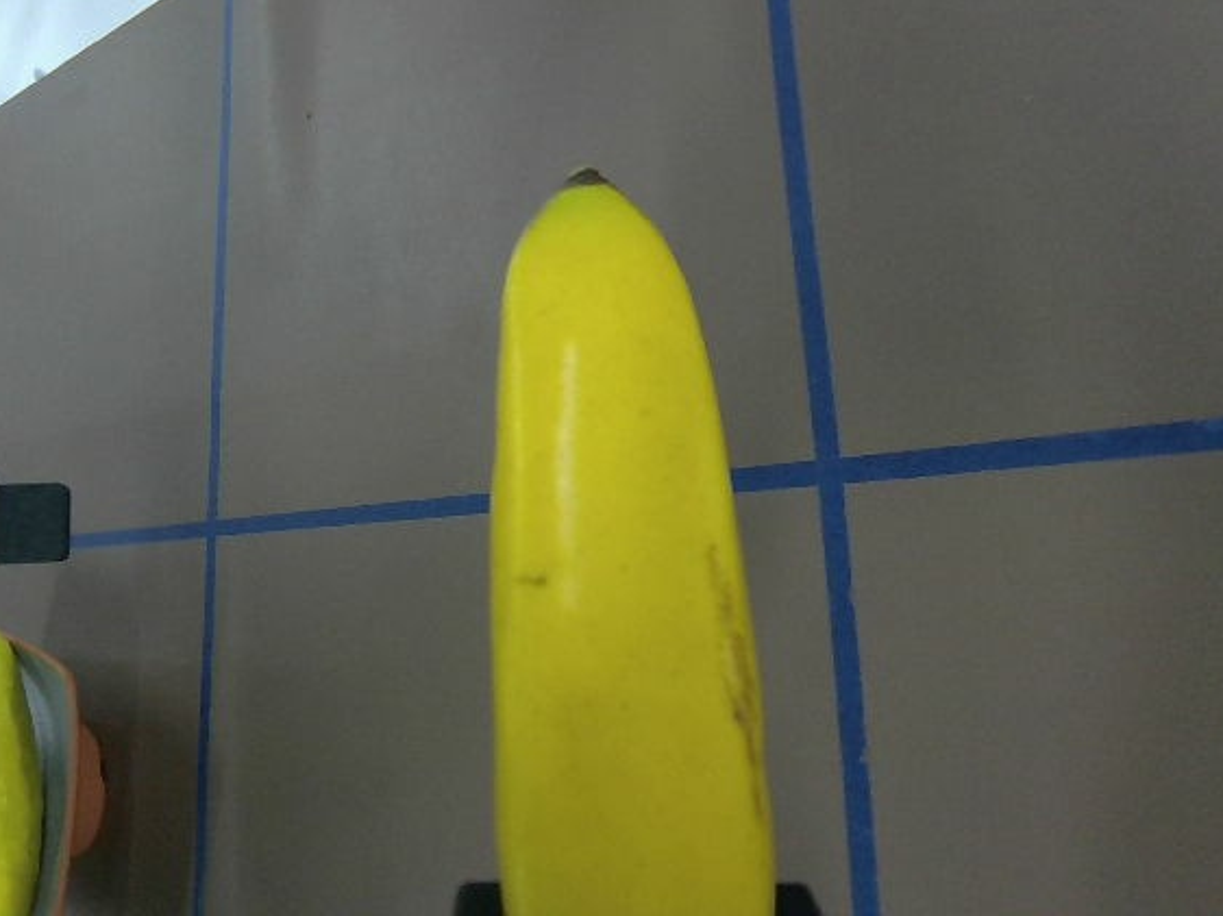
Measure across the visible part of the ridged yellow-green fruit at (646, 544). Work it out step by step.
Physical size ≈ 3.9 cm
Opposite edges: (493, 553), (737, 539)
Size in the image = sqrt((737 - 493)^2 + (553 - 539)^2) = 244 px
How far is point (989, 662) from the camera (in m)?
0.34
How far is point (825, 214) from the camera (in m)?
0.40
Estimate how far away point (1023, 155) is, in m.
0.36
